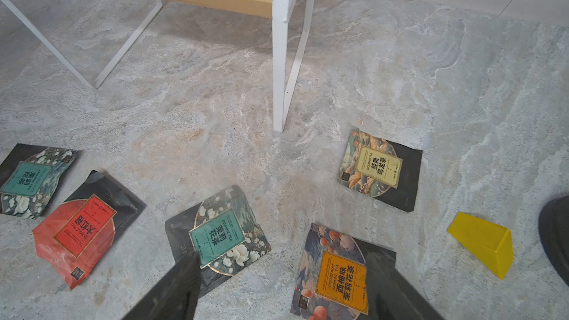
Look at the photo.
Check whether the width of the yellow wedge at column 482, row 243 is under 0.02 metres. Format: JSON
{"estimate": false}
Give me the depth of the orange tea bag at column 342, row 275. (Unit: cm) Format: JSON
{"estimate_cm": 22}
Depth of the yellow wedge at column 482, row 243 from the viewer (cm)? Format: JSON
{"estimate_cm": 22}
